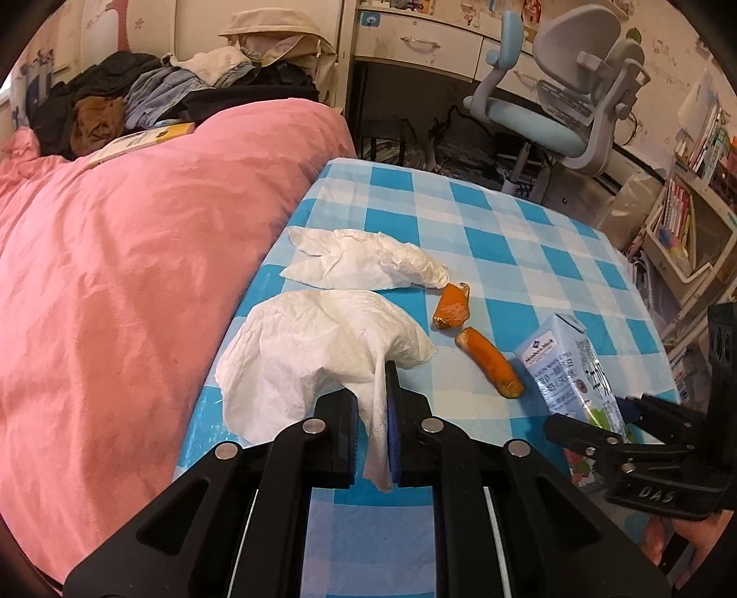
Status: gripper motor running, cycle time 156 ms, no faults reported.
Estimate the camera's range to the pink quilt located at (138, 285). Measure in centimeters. 14.9 cm.
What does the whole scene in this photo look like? A black gripper reaches over a table with a blue and white checked cloth, where crumpled white tissues, two orange pieces and a drink carton lie. A bed with a pink cover is on the left, with clothes piled at its far end. A desk and a swivel chair stand in the background, and another gripper is near the carton on the right.
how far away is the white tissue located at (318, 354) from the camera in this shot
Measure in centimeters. 10.4 cm.
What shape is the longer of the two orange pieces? It is long and roughly cylindrical, like a short stick.
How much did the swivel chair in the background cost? The photo can't show what the chair cost, so I can't tell.
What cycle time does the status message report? 156 ms
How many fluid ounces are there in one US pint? One US pint is 16 US fluid ounces.
